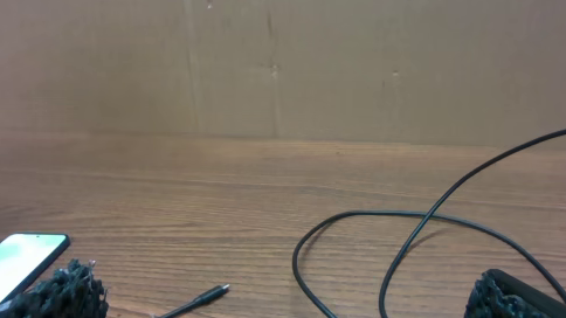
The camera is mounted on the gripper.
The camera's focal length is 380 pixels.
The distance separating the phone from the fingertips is 41 centimeters.
